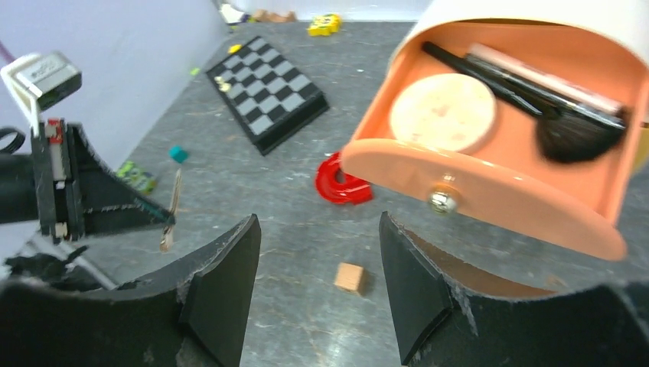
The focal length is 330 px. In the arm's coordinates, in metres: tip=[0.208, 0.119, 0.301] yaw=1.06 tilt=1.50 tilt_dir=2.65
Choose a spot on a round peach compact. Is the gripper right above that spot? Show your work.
Round peach compact: at (442, 114)
Going straight down, the gripper lands at: (411, 336)
Error right in the picture ≈ 0.076 m
Error up in the picture ≈ 0.143 m
Picture right, in the arm's axes = (cos(yaw), sin(yaw)) = (cos(1.06), sin(1.06)) = (0.489, 0.872)
Picture up, in the arm's axes = (-sin(yaw), cos(yaw)) = (-0.872, 0.489)
Move = error right · picture right + error up · picture up = 0.076 · (0.489, 0.872) + 0.143 · (-0.872, 0.489) = (-0.088, 0.136) m
Goal = tip + move = (0.208, 0.119) + (-0.088, 0.136) = (0.120, 0.255) m
Distance to move = √((-0.088)² + 0.136²) = 0.162 m
Lined up (within 0.02 m)? 0.162 ≥ 0.02, so no
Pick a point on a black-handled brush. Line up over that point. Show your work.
Black-handled brush: at (575, 138)
Going straight down, the gripper lands at: (411, 336)
Error right in the picture ≈ 0.157 m
Error up in the picture ≈ 0.089 m
Picture right, in the arm's axes = (cos(yaw), sin(yaw)) = (cos(1.06), sin(1.06)) = (0.489, 0.872)
Picture up, in the arm's axes = (-sin(yaw), cos(yaw)) = (-0.872, 0.489)
Move = error right · picture right + error up · picture up = 0.157 · (0.489, 0.872) + 0.089 · (-0.872, 0.489) = (-0.001, 0.180) m
Goal = tip + move = (0.208, 0.119) + (-0.001, 0.180) = (0.207, 0.299) m
Distance to move = √((-0.001)² + 0.180²) = 0.180 m
Already lined up (within 0.02 m)? 0.180 ≥ 0.02, so no
